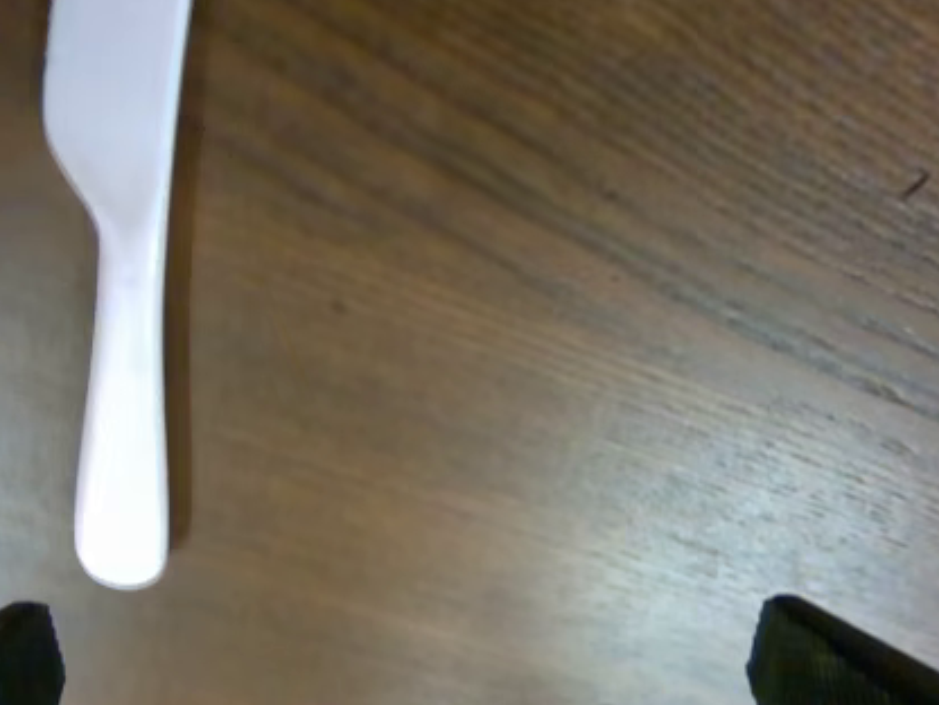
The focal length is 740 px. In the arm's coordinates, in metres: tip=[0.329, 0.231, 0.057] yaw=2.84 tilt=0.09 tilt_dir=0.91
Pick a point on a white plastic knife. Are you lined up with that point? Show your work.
White plastic knife: at (120, 7)
Where the gripper would land: (418, 374)
Error right in the image ≈ -0.048 m
Error up in the image ≈ 0.068 m
Image right, in the arm's axes = (cos(yaw), sin(yaw)) = (cos(2.84), sin(2.84)) = (-0.955, 0.297)
Image up, in the arm's axes = (-sin(yaw), cos(yaw)) = (-0.297, -0.955)
Move = error right · image right + error up · image up = -0.048 · (-0.955, 0.297) + 0.068 · (-0.297, -0.955) = (0.026, -0.079) m
Target = tip + move = (0.329, 0.231) + (0.026, -0.079) = (0.355, 0.152) m
Length of the move = √(0.026² + (-0.079)²) = 0.083 m
Lined up (within 0.02 m)? 0.083 ≥ 0.02, so no
